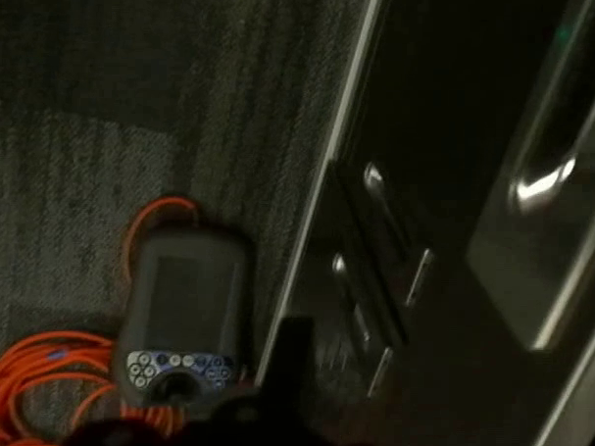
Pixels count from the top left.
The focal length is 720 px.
Pick the nearer of the surface at (168, 300) and the surface at (416, 417).
Options: the surface at (416, 417) | the surface at (168, 300)
=> the surface at (416, 417)
Work out how much farther the surface at (23, 430) lies from the camera than the surface at (458, 5) does.
Options: 62 centimetres | 32 centimetres
=> 62 centimetres
Work out how much farther the surface at (64, 175) lies from the camera than the surface at (358, 158) does.
Options: 81 centimetres | 23 centimetres | 43 centimetres
=> 23 centimetres
